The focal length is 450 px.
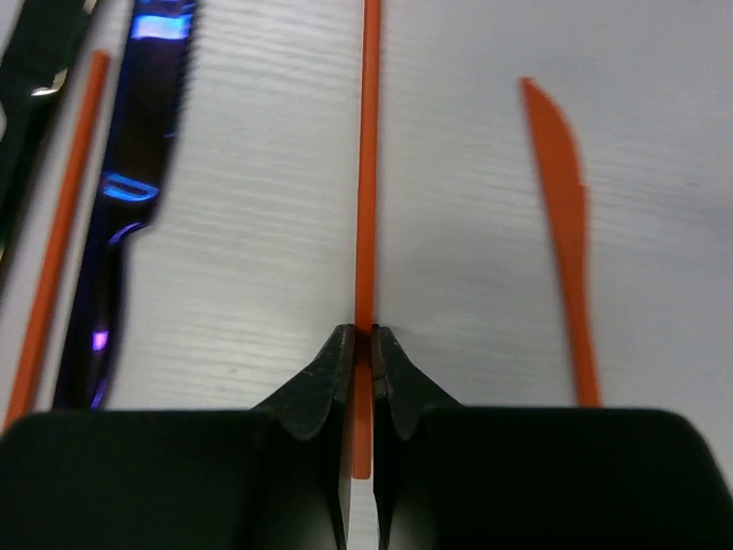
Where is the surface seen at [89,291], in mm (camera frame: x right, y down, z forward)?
(-90, 6, 148)

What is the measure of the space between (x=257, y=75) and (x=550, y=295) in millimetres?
116

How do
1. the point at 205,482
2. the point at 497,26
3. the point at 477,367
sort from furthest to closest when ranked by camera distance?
the point at 477,367 → the point at 497,26 → the point at 205,482

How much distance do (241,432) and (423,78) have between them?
4.83 inches

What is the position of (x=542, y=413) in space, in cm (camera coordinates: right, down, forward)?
(1.3, 1.0, 3.3)

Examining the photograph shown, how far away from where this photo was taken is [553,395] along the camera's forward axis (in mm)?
157

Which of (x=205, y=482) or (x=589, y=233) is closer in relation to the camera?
(x=205, y=482)

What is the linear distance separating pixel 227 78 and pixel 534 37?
0.300ft

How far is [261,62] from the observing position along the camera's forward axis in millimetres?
133

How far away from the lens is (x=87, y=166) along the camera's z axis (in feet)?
0.462

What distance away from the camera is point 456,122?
0.449ft

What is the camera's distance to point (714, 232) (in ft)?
0.471

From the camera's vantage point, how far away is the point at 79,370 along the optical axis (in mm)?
154

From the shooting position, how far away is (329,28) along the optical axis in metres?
0.131

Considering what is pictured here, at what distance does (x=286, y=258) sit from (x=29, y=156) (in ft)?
0.278

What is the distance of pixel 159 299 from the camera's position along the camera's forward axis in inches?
5.93

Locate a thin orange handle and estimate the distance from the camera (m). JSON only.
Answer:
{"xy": [367, 172], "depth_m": 0.139}

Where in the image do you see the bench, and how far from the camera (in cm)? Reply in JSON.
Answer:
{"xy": [458, 229], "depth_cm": 14.4}

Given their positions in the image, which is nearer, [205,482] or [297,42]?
[205,482]
